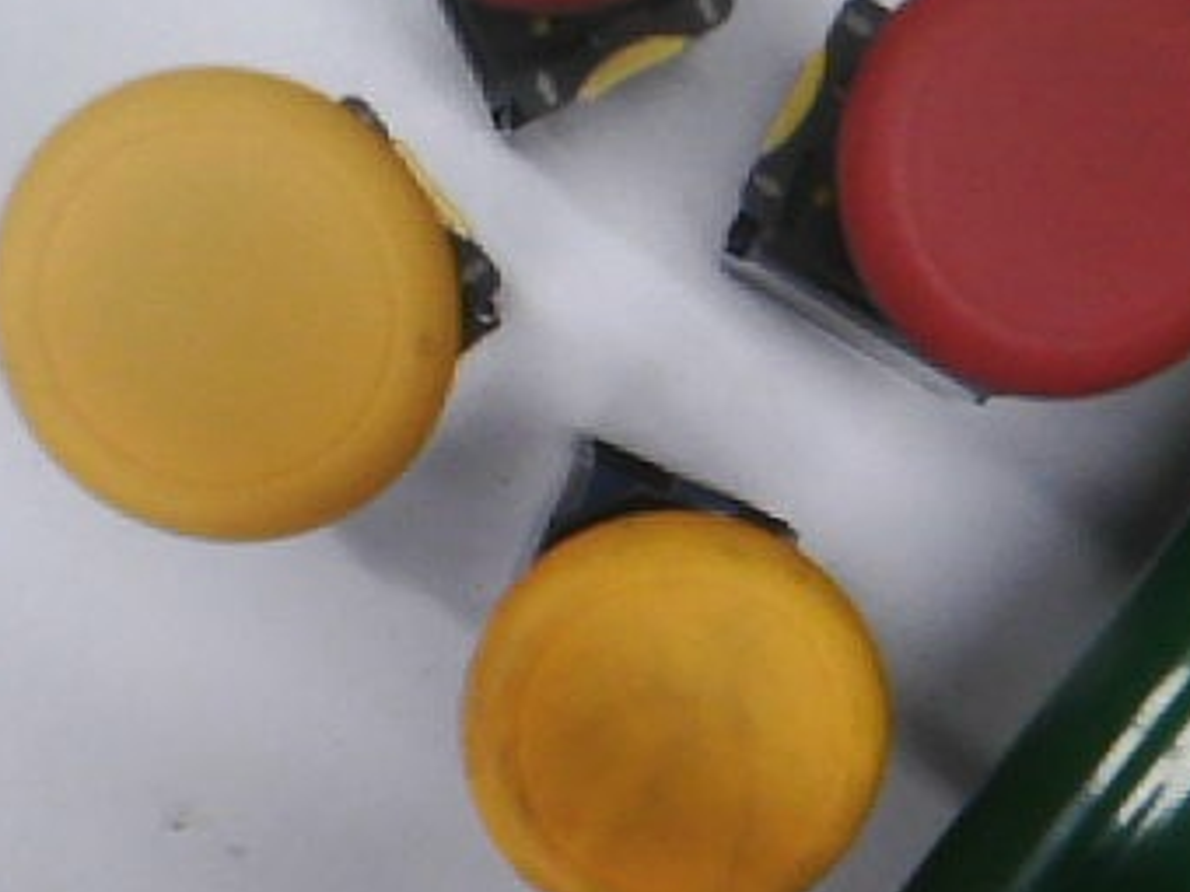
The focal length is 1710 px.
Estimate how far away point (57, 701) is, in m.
0.22
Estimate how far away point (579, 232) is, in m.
0.21
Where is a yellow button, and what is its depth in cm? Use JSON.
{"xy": [225, 313], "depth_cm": 14.0}
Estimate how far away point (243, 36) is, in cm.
20.9
